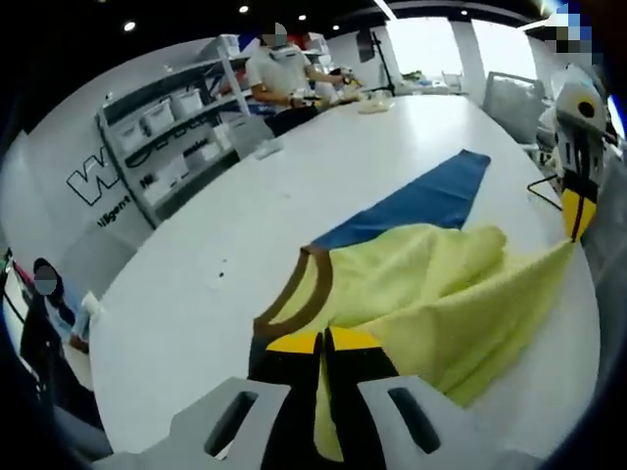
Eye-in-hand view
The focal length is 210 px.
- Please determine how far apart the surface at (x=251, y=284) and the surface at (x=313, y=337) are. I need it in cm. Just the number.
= 20.7
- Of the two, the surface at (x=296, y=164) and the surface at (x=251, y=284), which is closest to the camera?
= surface at (x=251, y=284)
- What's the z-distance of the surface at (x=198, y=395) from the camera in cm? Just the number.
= 16.0
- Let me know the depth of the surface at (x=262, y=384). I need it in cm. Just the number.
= 5.4
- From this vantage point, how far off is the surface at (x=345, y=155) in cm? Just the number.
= 55.1
